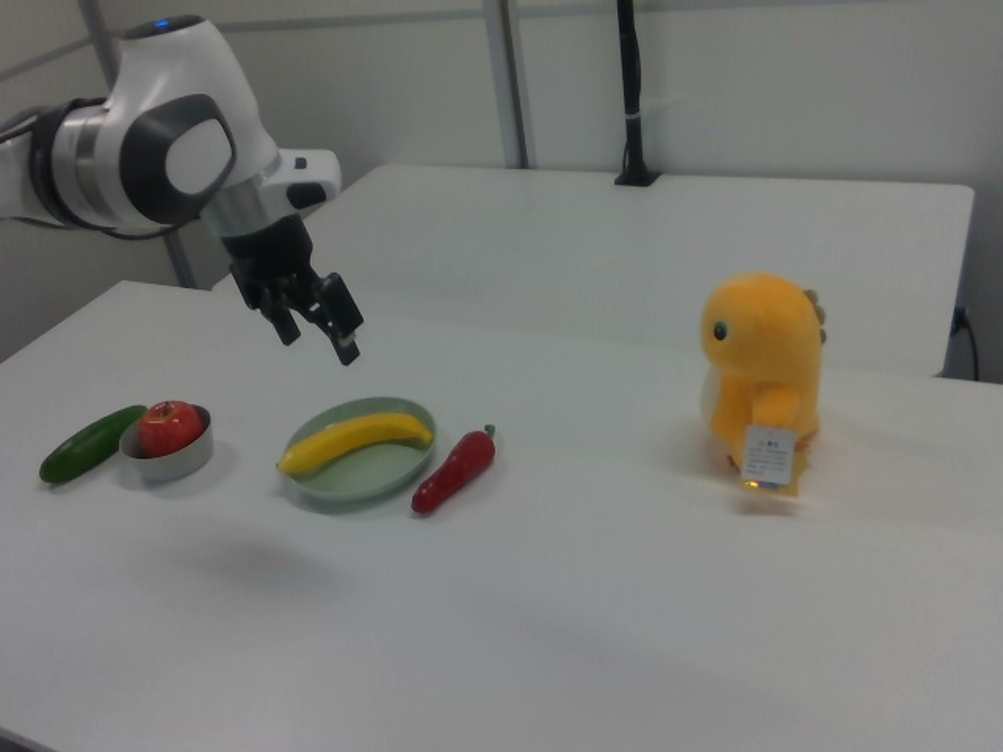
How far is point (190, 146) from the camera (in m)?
0.728
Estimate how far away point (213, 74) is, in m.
0.763
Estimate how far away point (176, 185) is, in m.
0.722
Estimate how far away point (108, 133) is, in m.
0.709
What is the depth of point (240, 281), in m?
0.960
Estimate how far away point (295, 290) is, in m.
0.904
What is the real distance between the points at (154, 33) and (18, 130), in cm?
13.3
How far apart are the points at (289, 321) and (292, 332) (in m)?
0.013
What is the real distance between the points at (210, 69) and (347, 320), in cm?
25.8
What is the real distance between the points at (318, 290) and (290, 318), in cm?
13.4
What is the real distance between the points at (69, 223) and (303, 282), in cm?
20.7
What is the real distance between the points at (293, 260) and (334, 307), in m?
0.057
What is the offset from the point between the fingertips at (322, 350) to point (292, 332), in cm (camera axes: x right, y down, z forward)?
-3.5, -1.9, 2.1
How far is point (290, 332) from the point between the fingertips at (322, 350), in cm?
4.5
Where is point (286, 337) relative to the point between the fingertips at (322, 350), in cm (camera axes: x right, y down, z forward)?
-4.1, -1.4, 1.6
